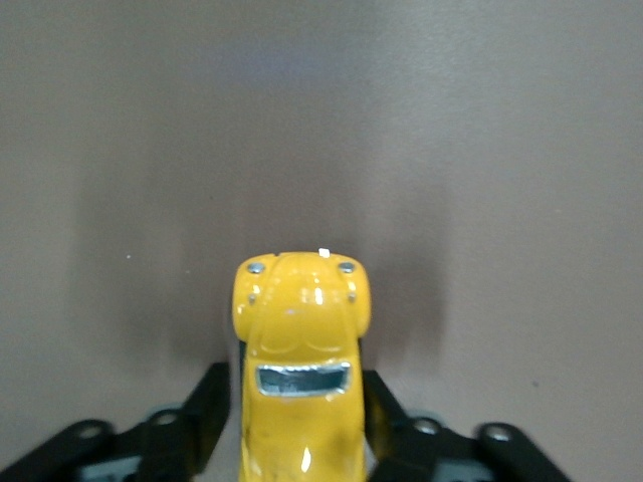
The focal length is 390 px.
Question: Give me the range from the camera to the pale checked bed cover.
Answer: no pale checked bed cover visible

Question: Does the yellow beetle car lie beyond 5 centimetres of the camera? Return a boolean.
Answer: true

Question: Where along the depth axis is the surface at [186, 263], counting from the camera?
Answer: about 15.0 centimetres

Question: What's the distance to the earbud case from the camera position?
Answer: no earbud case in view

